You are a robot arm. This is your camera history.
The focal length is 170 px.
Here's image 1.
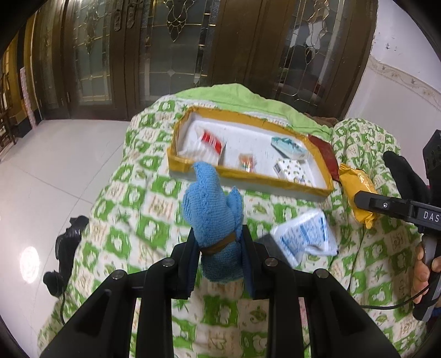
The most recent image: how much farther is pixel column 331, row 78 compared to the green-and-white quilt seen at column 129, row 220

Around 56.2 centimetres deeper.

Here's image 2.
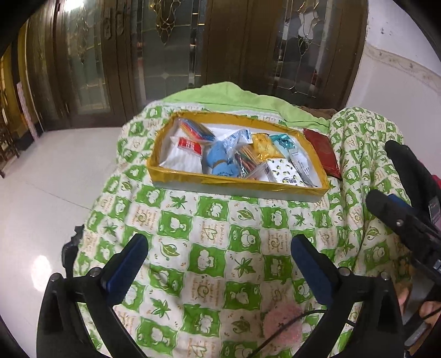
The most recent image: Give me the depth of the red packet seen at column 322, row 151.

Looks like 34.4 centimetres.

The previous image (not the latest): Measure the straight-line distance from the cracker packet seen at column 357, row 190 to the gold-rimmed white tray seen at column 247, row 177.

approx 15.1 centimetres

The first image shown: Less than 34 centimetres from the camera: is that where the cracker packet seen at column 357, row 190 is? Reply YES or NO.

YES.

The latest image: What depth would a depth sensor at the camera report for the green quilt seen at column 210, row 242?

Approximately 21.0 centimetres.

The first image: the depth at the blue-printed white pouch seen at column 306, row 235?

20.3 centimetres or so.

